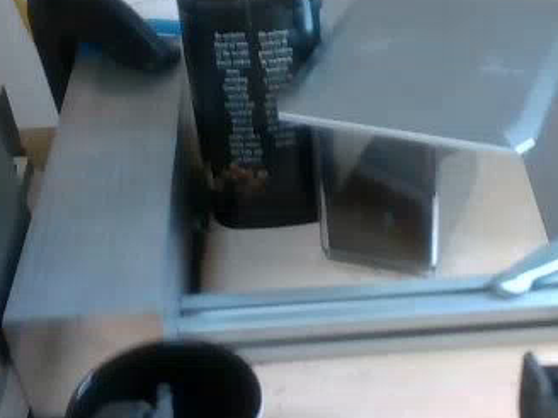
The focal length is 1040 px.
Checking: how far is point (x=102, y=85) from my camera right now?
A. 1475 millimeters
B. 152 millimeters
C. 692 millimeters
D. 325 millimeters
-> C
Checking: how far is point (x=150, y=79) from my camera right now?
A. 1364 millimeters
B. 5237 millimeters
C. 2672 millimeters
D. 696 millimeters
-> D
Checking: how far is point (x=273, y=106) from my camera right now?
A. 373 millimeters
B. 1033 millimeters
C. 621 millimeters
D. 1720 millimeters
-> C
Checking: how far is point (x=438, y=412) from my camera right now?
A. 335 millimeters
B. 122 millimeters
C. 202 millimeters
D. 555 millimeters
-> D
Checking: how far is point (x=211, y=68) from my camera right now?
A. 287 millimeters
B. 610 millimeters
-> B
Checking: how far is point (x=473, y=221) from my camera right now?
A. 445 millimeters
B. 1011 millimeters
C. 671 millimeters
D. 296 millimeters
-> C
